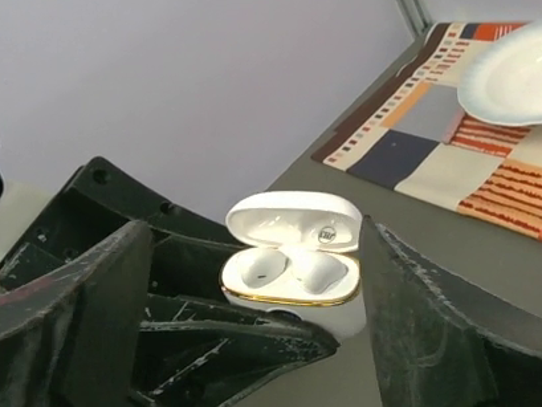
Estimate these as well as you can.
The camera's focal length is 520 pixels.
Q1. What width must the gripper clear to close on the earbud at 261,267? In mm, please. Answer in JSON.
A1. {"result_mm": 18}

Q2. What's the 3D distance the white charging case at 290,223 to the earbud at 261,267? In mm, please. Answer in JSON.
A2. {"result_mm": 19}

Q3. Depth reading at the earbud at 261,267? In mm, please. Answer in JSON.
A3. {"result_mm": 184}

